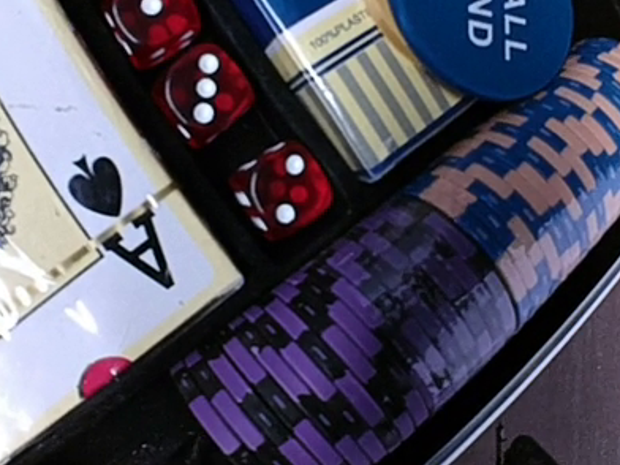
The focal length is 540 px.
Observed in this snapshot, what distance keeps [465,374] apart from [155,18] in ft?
0.293

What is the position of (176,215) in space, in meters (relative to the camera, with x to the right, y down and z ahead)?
(-0.024, -0.003, 0.093)

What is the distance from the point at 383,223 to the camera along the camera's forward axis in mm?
99

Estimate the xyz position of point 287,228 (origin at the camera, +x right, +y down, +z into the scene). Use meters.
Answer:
(-0.005, -0.001, 0.106)

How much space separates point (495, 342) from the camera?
3.77 inches

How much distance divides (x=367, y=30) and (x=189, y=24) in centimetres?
3.6

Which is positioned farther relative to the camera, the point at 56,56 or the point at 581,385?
the point at 581,385

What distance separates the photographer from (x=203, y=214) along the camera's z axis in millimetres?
101

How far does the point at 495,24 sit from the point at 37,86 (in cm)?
9.0

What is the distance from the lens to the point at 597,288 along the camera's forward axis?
115mm

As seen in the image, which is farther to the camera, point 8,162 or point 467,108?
point 467,108

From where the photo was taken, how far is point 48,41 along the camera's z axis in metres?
0.084

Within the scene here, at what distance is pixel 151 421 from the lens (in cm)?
11.3

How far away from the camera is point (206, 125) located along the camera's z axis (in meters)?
0.098

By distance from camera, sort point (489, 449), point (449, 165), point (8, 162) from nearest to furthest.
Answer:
point (8, 162), point (449, 165), point (489, 449)

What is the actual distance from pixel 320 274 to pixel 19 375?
0.059m

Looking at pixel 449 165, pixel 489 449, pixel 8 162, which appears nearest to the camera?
pixel 8 162

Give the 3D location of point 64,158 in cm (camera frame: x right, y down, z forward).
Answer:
(-4.3, -1.2, 8.6)

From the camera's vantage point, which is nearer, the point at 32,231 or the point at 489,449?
the point at 32,231

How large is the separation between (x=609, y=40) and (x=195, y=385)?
0.118m

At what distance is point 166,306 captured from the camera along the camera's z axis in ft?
0.307

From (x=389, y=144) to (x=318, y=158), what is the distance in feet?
0.049

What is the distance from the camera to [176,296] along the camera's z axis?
0.094 meters
